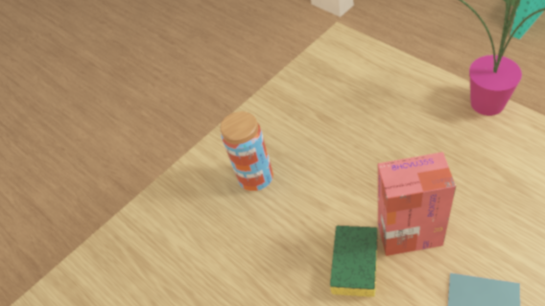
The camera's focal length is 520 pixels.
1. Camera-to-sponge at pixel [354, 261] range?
77.0 centimetres.
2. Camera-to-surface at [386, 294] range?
76.5 centimetres.
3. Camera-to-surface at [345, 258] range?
77.6 centimetres.
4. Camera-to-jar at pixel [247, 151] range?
82.8 centimetres.
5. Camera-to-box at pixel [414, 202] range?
68.5 centimetres.
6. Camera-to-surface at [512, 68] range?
89.1 centimetres.
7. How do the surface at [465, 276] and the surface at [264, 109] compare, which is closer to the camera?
The surface at [465, 276].
